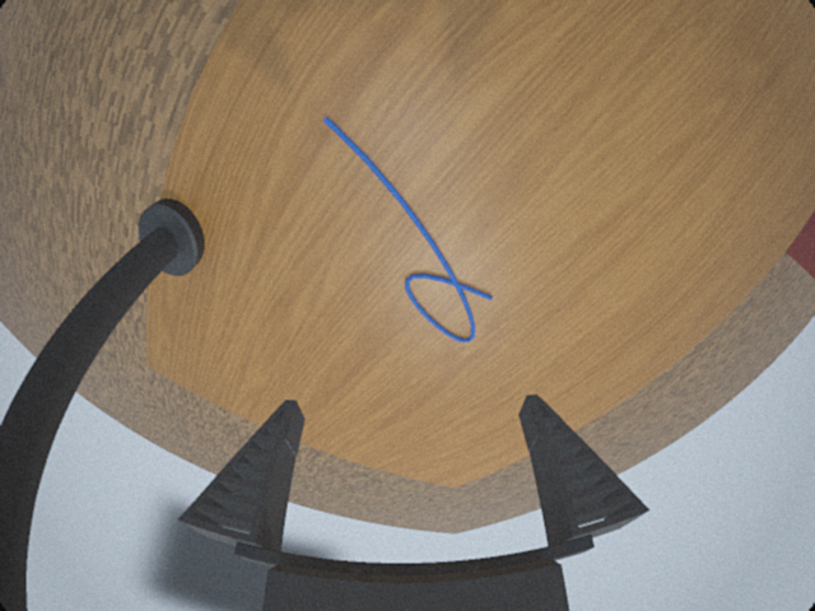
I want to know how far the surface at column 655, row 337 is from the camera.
0.370 meters
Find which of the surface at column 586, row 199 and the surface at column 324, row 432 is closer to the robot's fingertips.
The surface at column 586, row 199
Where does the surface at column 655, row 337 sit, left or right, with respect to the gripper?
Right
